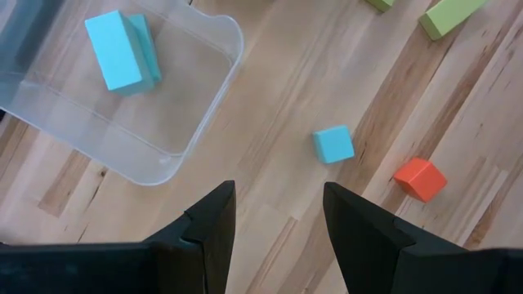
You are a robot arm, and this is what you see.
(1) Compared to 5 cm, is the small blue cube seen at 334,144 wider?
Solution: nope
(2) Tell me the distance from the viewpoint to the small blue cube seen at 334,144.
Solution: 24.7 cm
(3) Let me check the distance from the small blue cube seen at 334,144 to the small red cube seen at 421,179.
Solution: 9.2 cm
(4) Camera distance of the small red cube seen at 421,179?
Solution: 25.3 cm
